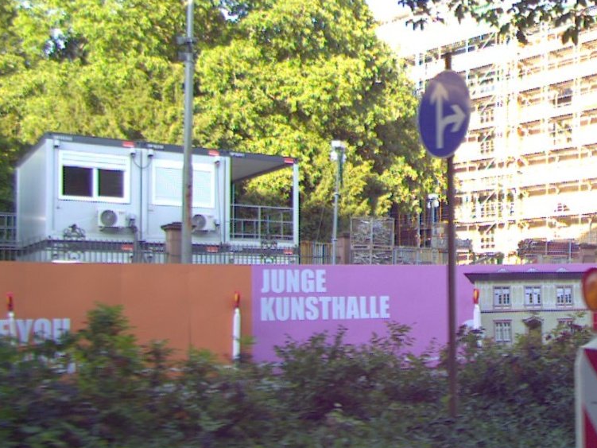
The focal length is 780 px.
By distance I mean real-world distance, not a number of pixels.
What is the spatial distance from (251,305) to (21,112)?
29865 mm

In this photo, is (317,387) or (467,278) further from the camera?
(467,278)

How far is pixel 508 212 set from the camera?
49.9m

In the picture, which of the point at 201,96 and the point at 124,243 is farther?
the point at 201,96

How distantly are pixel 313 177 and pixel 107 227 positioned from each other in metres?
17.2

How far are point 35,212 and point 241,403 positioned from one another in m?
19.9

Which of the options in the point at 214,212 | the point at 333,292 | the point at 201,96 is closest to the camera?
the point at 333,292

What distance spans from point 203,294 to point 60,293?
7.50ft

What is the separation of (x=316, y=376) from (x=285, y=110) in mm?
35732

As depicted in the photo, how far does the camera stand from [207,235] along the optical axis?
24.7m

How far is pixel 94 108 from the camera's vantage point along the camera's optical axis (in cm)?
3596

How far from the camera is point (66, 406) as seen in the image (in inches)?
201

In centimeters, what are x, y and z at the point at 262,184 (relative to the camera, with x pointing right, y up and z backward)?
(-146, 165, -3579)

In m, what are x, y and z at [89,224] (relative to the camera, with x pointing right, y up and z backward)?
(-5.63, -0.06, -23.39)

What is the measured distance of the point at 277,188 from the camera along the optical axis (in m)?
39.0

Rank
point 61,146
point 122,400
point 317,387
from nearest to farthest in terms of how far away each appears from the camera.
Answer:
point 122,400 < point 317,387 < point 61,146

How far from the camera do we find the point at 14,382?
16.6 feet

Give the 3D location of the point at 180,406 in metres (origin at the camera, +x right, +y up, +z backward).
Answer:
(-0.79, -1.22, -5.65)

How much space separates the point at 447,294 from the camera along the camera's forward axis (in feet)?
50.0

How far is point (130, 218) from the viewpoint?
23.8 metres

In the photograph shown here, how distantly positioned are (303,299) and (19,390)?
33.2 feet

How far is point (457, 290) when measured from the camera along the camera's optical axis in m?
15.4

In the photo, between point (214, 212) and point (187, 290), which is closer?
point (187, 290)
